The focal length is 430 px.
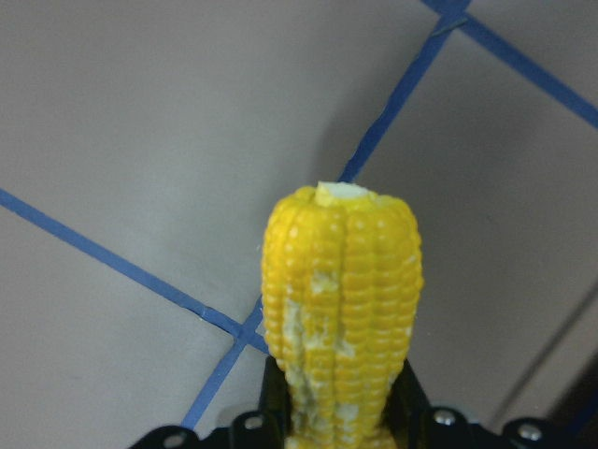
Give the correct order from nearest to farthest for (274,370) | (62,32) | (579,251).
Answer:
(274,370) < (62,32) < (579,251)

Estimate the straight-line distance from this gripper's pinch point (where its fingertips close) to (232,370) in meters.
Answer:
0.165

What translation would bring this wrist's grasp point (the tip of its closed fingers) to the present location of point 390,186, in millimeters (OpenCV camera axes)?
(45, -83, 120)

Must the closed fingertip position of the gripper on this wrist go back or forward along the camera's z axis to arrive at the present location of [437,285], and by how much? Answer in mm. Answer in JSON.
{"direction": "forward", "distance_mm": 133}

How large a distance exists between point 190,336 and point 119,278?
0.062m

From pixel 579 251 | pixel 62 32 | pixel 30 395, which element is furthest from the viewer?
pixel 30 395

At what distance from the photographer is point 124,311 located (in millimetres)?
298

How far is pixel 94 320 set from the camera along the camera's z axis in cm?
30.0

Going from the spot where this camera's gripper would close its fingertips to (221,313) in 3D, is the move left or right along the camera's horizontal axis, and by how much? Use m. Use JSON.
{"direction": "left", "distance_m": 0.067}

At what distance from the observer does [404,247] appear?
128mm

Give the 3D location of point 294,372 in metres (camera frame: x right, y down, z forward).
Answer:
(-0.002, 0.047, 0.140)

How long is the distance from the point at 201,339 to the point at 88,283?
8.5 cm

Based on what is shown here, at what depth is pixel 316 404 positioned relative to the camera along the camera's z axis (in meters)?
0.142

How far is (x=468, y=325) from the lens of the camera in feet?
0.980

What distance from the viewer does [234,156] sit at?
27.7cm

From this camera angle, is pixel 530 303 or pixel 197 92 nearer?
pixel 197 92

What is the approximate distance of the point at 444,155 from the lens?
10.85 inches

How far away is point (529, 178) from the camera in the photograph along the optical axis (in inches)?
10.95

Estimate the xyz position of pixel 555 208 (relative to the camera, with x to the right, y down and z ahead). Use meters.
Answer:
(0.166, -0.012, 0.282)

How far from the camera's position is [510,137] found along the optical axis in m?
0.273

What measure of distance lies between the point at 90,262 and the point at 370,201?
230mm

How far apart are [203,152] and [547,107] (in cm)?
21.7

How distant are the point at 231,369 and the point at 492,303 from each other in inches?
7.36

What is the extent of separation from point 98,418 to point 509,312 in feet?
0.993

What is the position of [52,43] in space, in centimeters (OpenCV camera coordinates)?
(-15.1, -11.1, 26.2)

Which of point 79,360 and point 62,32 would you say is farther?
point 79,360

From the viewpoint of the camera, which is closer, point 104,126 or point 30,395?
point 104,126
